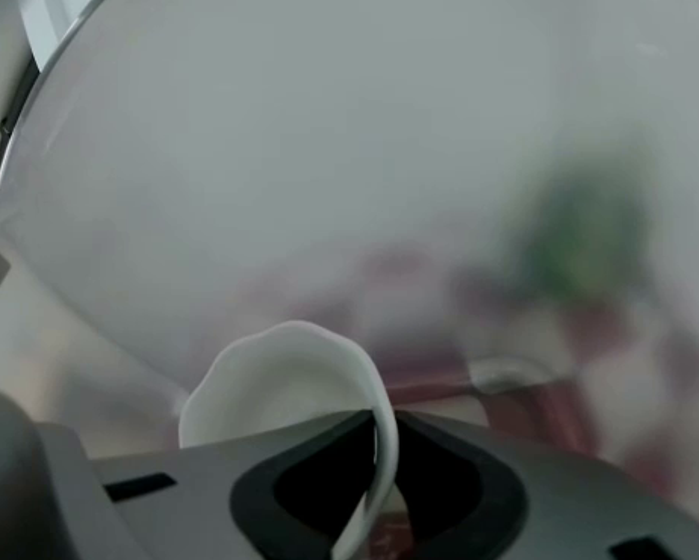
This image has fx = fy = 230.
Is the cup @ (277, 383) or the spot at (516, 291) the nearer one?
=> That's the cup @ (277, 383).
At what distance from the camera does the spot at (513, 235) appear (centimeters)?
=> Looks like 15.4 cm.
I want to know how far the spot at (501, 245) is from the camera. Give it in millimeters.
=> Its depth is about 159 mm.
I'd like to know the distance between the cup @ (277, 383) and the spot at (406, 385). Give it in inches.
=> Roughly 4.3 in in a straight line.
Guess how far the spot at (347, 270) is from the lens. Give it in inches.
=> It's about 7.4 in away.
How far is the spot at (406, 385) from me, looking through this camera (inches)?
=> Somewhere near 7.1 in.
